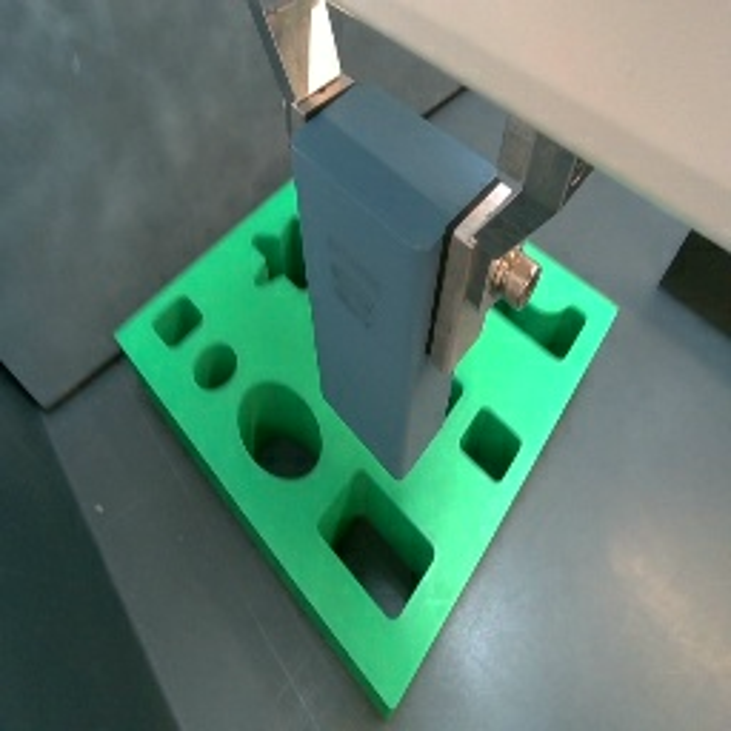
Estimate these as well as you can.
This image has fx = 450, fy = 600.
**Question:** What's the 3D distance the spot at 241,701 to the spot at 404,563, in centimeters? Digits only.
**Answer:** 10.5

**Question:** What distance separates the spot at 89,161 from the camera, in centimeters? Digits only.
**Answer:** 31.2

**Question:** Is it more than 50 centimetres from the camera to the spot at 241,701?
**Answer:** No

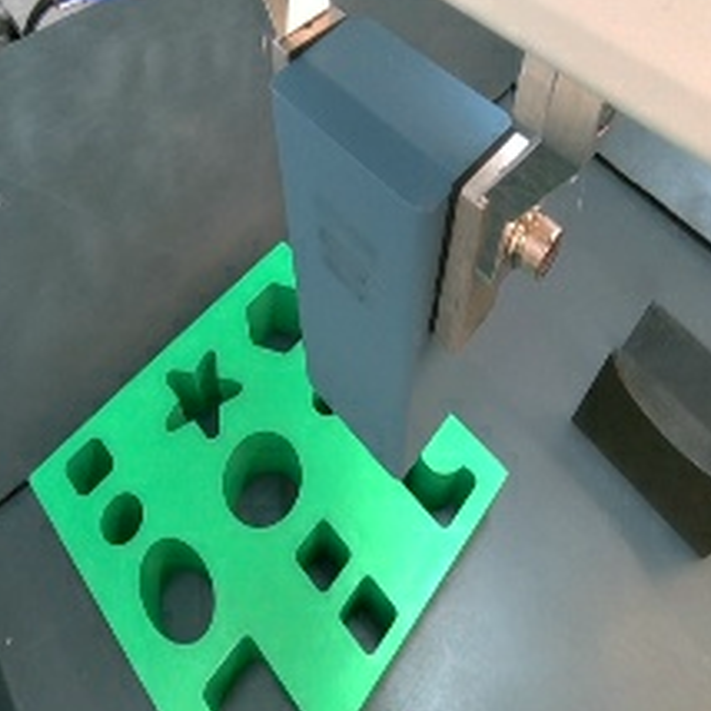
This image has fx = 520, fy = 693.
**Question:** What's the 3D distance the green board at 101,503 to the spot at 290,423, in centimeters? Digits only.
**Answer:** 13.0

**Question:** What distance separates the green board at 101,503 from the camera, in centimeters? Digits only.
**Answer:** 33.7

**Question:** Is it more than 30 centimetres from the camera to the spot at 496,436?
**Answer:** Yes

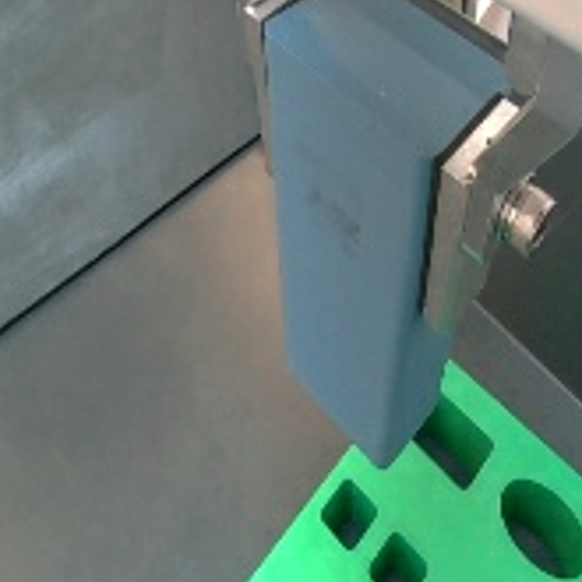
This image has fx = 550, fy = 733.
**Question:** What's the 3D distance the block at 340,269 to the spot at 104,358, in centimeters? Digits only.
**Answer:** 36.9

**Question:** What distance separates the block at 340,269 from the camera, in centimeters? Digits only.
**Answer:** 15.1

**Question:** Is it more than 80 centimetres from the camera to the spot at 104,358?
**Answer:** No

